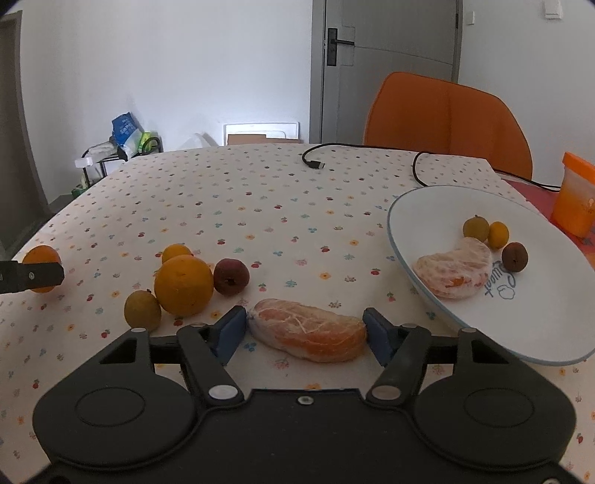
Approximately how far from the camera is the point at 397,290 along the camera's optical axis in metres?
0.19

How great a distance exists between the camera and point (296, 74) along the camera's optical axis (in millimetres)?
1367

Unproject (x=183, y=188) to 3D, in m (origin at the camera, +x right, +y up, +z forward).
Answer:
(-0.154, 0.073, 0.322)

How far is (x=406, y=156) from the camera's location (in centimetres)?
43.1

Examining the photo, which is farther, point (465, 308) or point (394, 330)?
point (465, 308)

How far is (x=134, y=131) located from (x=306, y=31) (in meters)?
1.22

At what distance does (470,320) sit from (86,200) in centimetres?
46.6

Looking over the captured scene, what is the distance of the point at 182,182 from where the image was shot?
13.28 inches

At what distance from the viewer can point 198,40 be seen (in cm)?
121.9

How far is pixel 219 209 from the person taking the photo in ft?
0.91

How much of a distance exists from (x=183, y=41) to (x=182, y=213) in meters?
1.64

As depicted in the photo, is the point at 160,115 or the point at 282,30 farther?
the point at 160,115

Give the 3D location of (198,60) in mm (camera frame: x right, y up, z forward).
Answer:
(-646, 1112, 1300)

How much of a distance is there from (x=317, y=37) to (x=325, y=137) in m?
0.61

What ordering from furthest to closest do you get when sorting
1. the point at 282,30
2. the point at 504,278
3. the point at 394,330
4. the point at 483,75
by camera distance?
the point at 282,30
the point at 483,75
the point at 504,278
the point at 394,330

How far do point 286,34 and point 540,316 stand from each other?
5.453 ft

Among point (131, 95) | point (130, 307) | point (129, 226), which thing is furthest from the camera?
point (131, 95)

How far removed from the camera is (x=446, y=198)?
0.24 metres

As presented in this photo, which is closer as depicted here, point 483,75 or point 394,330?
point 394,330

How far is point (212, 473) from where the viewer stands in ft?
0.11

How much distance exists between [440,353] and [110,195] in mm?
413

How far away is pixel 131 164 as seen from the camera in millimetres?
421

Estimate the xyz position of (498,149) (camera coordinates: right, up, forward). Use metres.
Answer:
(0.499, 0.252, 0.563)
